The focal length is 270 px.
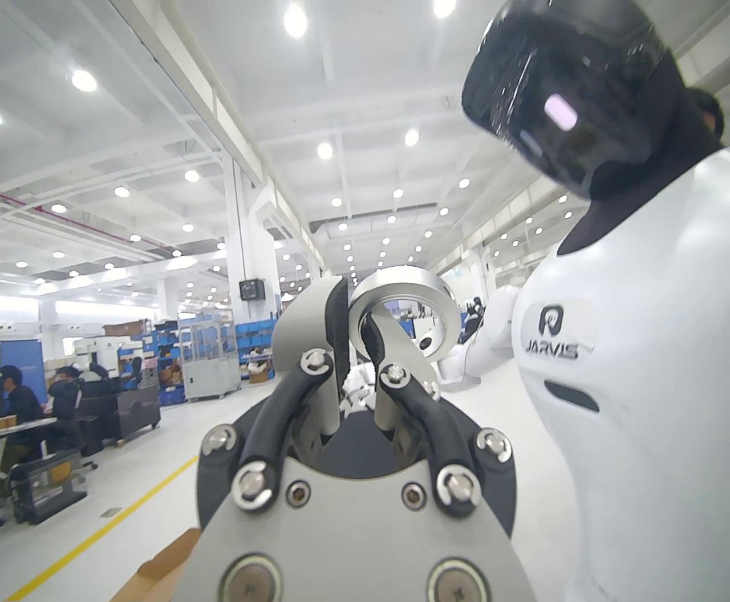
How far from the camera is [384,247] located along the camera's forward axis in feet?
30.227

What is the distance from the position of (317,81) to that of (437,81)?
88.12 inches

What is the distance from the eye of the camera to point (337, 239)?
9237 mm

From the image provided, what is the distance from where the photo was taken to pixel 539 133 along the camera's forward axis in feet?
0.951

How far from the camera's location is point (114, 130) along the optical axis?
4834 millimetres

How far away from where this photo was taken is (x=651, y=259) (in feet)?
0.653

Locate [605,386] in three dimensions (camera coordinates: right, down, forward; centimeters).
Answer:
(20.3, 6.6, 21.0)

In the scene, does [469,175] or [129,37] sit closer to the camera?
[129,37]

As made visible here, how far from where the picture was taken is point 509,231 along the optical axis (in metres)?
8.437

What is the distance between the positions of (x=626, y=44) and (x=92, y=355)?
5.332 m

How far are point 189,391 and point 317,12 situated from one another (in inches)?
286.38

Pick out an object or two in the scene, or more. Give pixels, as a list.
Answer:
- ring (405, 283)

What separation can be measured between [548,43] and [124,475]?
4.017m

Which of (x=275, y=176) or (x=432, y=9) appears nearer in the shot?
(x=432, y=9)

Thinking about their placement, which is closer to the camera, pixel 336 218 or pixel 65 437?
pixel 65 437

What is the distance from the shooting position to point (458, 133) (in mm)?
6139

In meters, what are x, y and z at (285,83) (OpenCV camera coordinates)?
(-1.282, -4.031, 4.789)

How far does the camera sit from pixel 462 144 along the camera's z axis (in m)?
6.437
